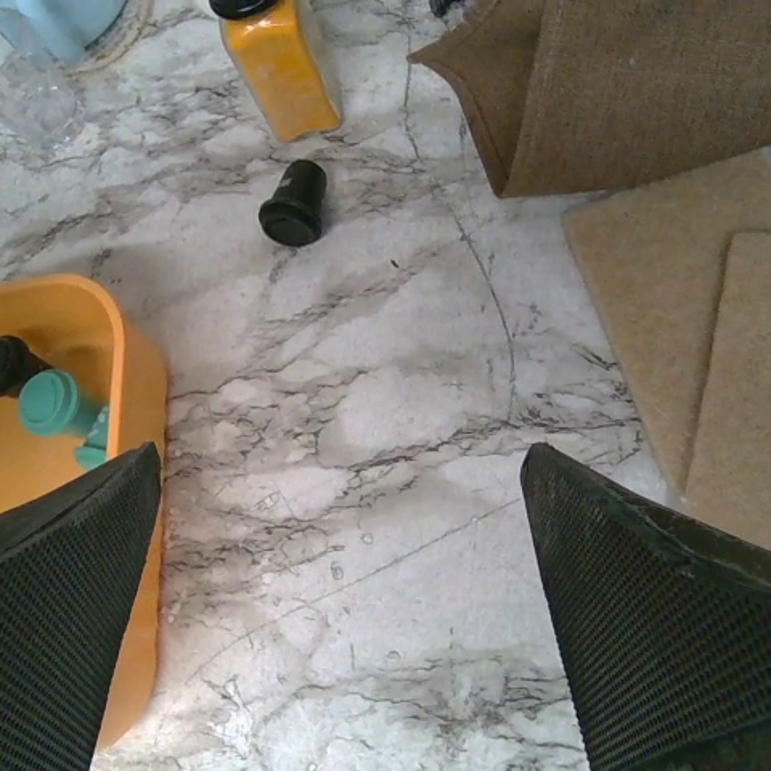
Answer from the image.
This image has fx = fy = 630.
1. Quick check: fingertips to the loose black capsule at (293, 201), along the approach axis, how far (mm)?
211 mm
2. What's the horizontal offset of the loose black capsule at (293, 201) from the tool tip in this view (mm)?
25 mm left
